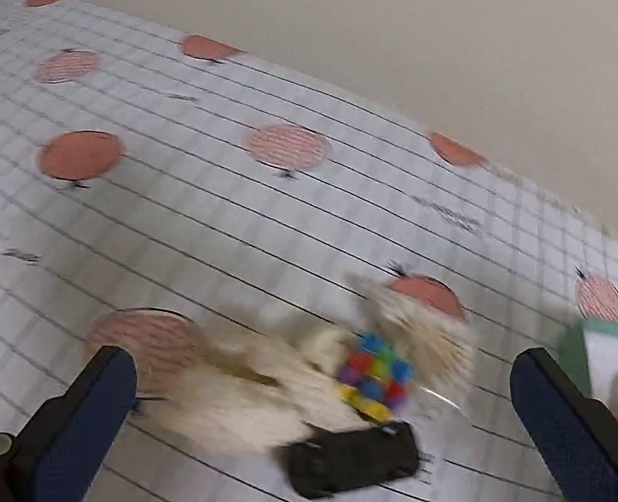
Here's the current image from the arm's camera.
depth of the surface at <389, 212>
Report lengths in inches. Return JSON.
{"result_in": 14.1}
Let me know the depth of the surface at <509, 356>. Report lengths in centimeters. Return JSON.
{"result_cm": 29.7}
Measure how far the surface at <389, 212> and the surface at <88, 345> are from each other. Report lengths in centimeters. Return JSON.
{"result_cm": 24.7}
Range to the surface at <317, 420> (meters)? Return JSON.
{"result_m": 0.208}
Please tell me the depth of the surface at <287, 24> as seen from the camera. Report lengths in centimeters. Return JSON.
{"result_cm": 46.5}
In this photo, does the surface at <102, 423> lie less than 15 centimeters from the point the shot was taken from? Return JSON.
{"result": true}
